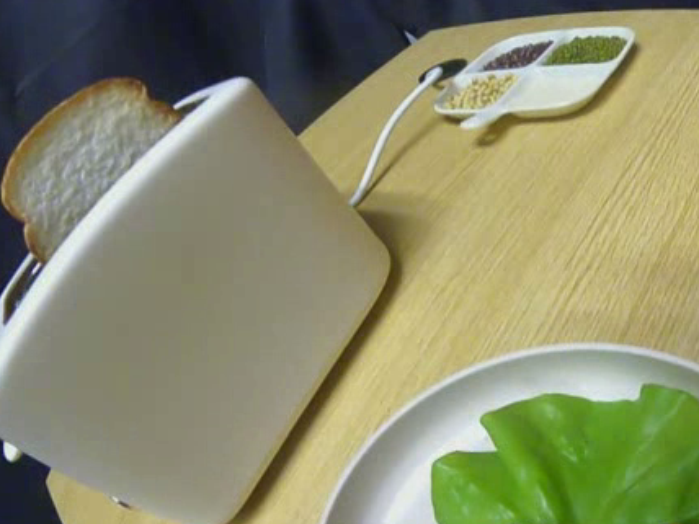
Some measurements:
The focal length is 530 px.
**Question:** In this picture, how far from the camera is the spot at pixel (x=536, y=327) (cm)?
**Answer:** 24.5

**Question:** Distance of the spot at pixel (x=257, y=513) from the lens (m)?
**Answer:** 0.266

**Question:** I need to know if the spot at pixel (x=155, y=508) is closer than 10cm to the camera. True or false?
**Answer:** false

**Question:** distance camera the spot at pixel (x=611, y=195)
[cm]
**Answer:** 28.2

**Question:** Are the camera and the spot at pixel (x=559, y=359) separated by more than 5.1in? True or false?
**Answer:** true

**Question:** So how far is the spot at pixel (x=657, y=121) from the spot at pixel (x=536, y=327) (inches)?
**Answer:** 7.8

